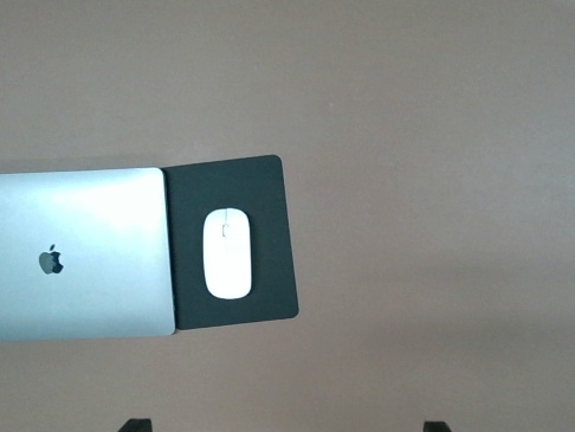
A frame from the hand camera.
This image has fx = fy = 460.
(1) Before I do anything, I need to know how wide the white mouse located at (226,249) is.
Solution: 5.7 cm
